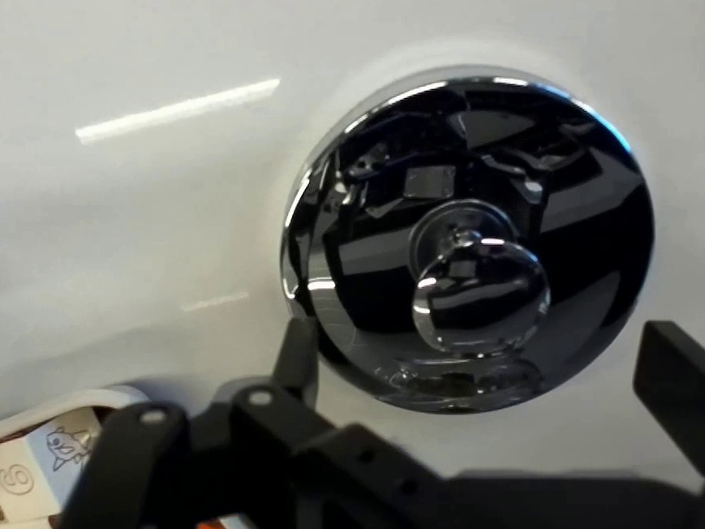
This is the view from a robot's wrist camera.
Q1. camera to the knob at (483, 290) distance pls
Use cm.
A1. 19.8

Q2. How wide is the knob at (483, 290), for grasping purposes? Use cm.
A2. 4.6

